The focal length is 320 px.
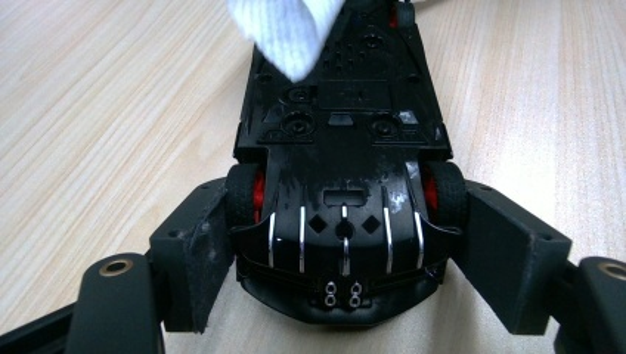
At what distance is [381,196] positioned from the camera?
7.9 cm

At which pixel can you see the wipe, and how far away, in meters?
[291, 28], 0.116 meters

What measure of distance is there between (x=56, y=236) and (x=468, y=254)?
0.555 ft

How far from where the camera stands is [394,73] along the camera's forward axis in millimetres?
102

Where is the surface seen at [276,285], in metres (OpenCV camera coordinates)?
(-0.010, 0.029, 0.086)

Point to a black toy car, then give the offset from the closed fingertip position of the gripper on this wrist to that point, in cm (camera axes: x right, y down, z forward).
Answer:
[343, 148], offset (-0.1, -1.5, -2.7)

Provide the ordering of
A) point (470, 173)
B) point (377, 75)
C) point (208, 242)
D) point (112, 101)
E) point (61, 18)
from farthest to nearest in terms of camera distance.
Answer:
point (61, 18) → point (112, 101) → point (470, 173) → point (377, 75) → point (208, 242)

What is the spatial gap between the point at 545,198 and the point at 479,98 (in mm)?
52

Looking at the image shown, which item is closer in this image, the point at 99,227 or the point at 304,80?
the point at 304,80

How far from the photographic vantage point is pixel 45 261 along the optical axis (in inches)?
5.48

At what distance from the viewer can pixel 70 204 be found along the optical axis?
6.03 inches

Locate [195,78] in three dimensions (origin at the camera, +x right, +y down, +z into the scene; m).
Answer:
(-0.068, -0.057, 0.185)

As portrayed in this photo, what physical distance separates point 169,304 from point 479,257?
0.072m

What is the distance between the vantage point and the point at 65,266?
136 millimetres

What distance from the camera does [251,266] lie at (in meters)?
0.087

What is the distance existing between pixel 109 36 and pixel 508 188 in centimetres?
26.5

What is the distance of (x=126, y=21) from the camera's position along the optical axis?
0.234 m

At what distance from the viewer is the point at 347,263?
7.5 centimetres
